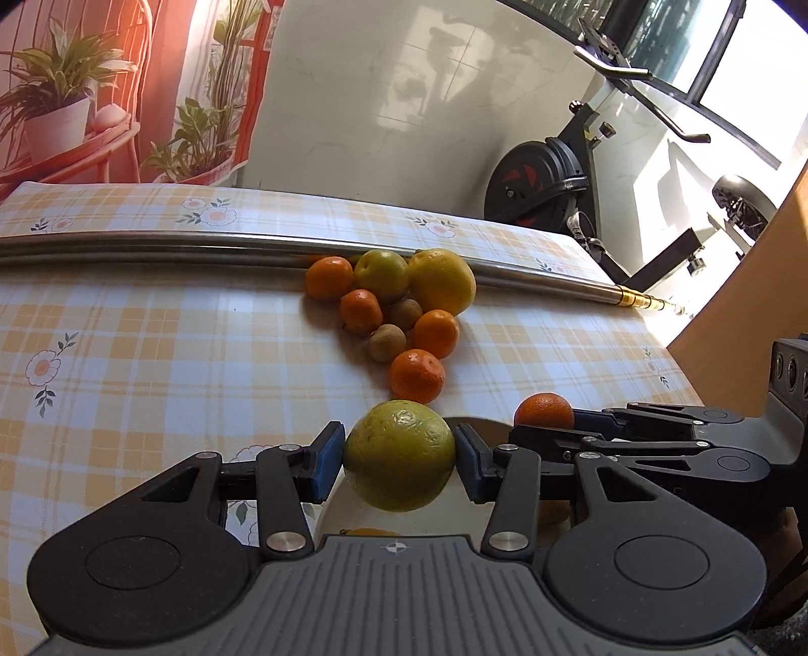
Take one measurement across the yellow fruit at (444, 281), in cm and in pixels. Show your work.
Real size: about 5.5 cm
Opposite edges: (409, 284), (474, 280)
Size in pixels = sqrt((474 - 409)^2 + (284 - 280)^2) = 65 px
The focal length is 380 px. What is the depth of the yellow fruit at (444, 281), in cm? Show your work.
Depth = focal length * real size / size in pixels = 380 * 5.5 / 65 = 32.2 cm
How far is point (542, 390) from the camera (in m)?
0.319
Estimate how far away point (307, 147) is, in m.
1.217
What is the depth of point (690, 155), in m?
0.840
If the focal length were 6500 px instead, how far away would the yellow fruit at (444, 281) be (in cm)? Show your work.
Depth = focal length * real size / size in pixels = 6500 * 5.5 / 65 = 550.0 cm
